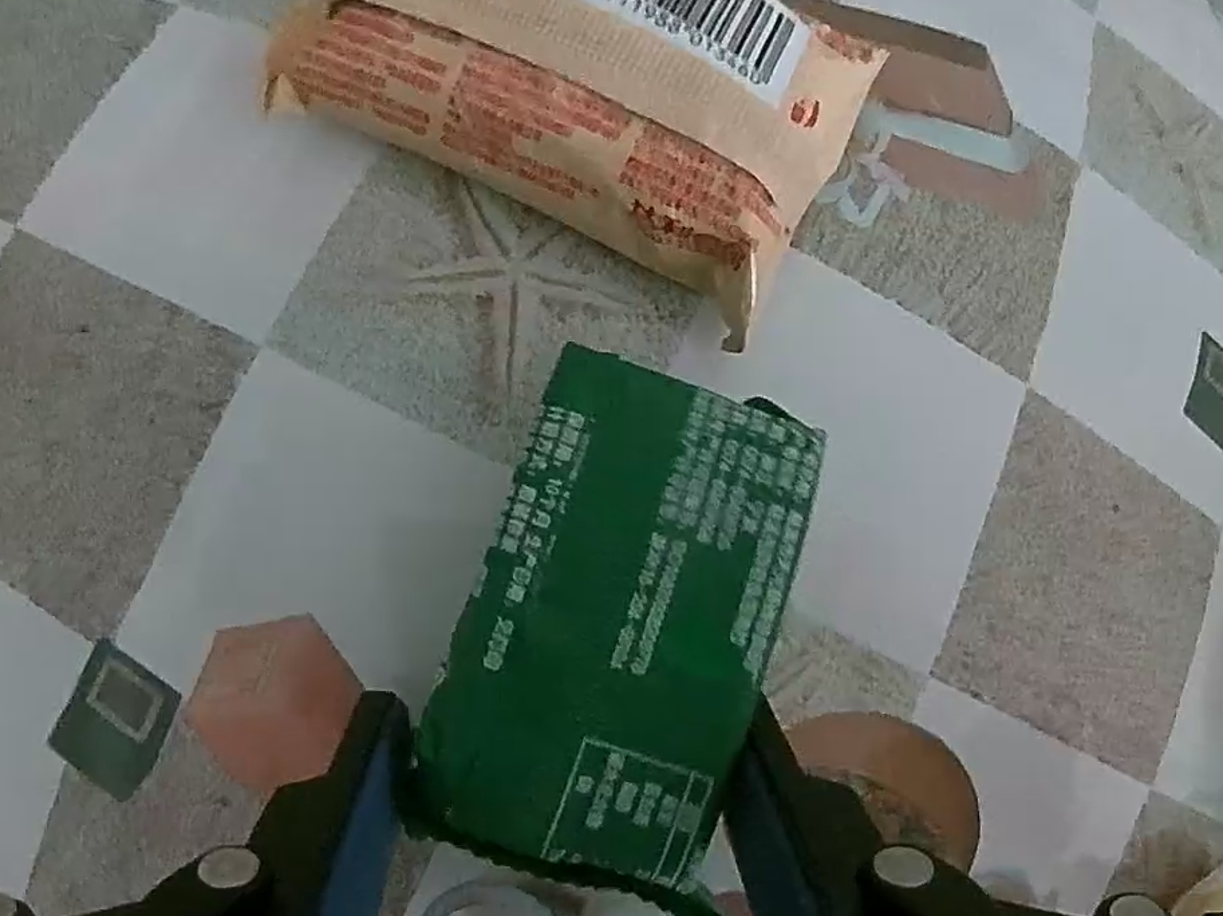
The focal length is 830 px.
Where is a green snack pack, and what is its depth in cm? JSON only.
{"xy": [584, 727], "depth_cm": 10.8}
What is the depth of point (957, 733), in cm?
13.8
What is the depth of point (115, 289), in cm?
14.1
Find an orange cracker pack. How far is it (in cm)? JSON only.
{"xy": [659, 105], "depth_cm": 11.7}
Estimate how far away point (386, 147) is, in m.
0.147
